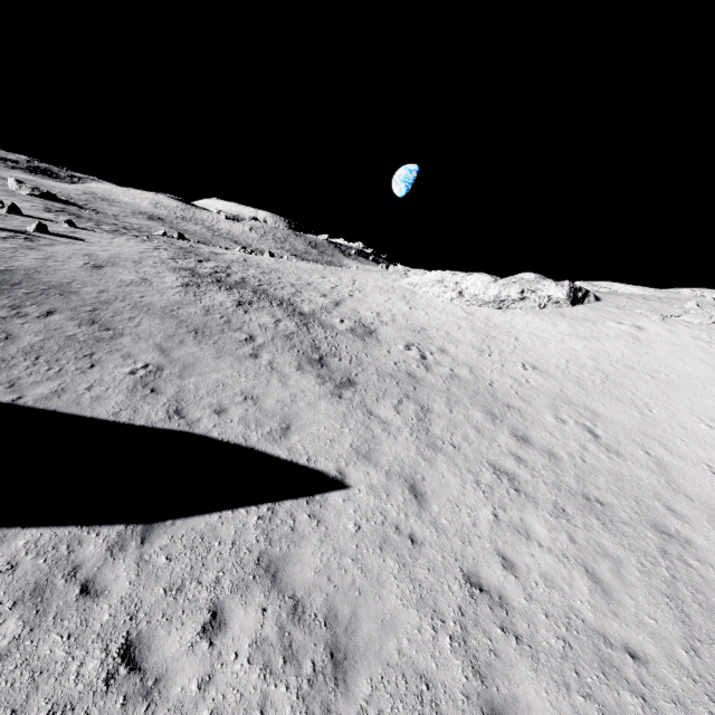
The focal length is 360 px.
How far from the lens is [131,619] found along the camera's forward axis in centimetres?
527

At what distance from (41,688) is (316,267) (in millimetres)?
42446

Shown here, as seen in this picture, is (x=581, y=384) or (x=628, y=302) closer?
(x=581, y=384)

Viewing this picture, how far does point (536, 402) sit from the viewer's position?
580 inches

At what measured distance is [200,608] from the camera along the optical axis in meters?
5.60

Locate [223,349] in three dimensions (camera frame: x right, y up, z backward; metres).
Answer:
(-5.21, 0.33, -13.95)

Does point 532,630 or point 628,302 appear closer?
point 532,630

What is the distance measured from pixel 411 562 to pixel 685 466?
10.7 metres

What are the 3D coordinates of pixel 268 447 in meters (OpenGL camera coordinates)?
(-2.36, -2.39, -9.49)

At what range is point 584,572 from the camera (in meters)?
7.78

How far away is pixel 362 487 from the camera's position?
8.86 m

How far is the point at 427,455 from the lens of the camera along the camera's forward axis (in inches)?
417

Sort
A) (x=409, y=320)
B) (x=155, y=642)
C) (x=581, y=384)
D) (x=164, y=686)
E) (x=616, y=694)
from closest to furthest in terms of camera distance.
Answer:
1. (x=164, y=686)
2. (x=155, y=642)
3. (x=616, y=694)
4. (x=581, y=384)
5. (x=409, y=320)

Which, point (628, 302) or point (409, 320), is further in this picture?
point (628, 302)

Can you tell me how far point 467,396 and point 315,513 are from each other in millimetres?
8791

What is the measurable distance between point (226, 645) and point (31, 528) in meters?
3.96

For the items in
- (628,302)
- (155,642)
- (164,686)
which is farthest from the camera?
(628,302)

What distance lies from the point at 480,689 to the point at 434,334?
1723 centimetres

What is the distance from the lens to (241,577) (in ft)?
20.3

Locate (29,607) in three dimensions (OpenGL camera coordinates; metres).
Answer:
(-4.70, -3.58, -5.13)

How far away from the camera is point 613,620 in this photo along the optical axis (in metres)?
6.86

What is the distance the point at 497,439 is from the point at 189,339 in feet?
39.2

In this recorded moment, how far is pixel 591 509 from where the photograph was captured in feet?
31.5
